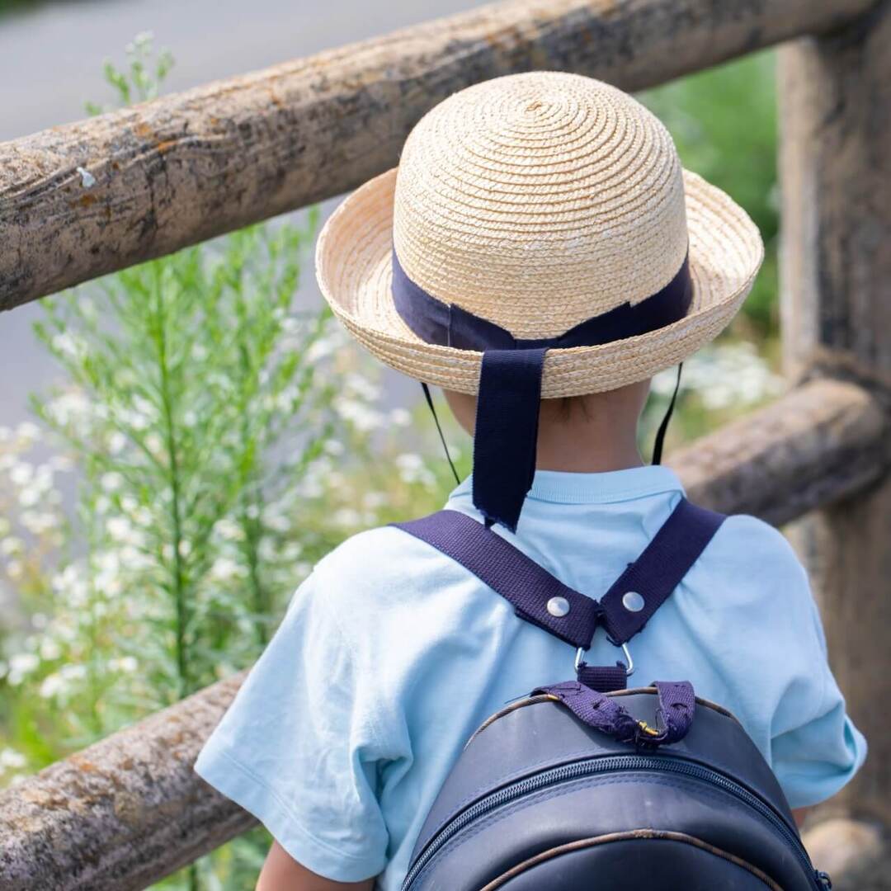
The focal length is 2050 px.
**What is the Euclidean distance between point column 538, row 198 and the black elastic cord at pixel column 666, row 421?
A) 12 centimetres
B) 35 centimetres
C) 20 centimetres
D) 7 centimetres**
C) 20 centimetres

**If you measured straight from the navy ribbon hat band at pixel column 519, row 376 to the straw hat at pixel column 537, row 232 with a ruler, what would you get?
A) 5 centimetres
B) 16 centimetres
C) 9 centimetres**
C) 9 centimetres

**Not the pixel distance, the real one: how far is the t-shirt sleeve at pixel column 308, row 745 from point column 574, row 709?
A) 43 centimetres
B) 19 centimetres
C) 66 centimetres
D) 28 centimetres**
B) 19 centimetres

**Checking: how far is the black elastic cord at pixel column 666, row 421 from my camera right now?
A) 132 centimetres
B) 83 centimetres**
A) 132 centimetres

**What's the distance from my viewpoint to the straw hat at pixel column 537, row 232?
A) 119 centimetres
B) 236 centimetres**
A) 119 centimetres

